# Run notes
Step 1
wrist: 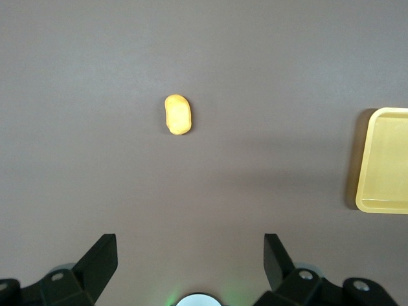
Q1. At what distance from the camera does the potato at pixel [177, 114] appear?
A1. Roughly 21.9 inches from the viewpoint.

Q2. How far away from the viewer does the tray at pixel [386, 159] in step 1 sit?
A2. The camera is 24.0 inches from the tray at pixel [386, 159] in step 1.

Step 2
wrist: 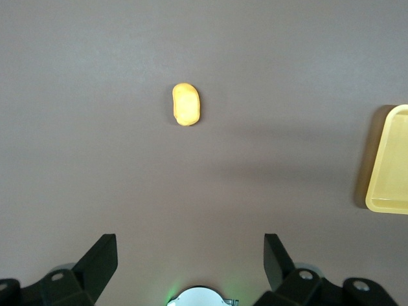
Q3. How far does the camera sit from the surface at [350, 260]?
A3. Estimated at 25.8 inches.

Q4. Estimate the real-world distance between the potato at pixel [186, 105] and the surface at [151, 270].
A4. I'd say 18.2 inches.

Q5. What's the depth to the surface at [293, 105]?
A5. 22.3 inches.

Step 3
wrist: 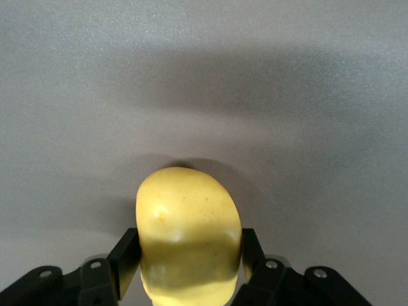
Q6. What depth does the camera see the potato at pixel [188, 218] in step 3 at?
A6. Somewhere near 4.9 inches.

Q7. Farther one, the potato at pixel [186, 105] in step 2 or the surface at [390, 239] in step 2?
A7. The more distant is the surface at [390, 239] in step 2.

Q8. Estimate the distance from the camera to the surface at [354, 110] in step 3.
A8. The camera is 5.2 inches from the surface at [354, 110] in step 3.

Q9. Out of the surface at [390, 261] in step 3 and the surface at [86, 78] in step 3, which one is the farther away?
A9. The surface at [390, 261] in step 3, it's more distant.

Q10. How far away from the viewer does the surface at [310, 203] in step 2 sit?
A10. It's roughly 24.5 inches from the lens.

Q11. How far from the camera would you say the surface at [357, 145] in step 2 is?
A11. 23.0 inches or so.

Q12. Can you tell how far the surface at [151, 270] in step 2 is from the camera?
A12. Somewhere near 26.9 inches.

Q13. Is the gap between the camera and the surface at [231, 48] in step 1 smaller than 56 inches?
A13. yep

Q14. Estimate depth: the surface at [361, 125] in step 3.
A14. 5.3 inches.

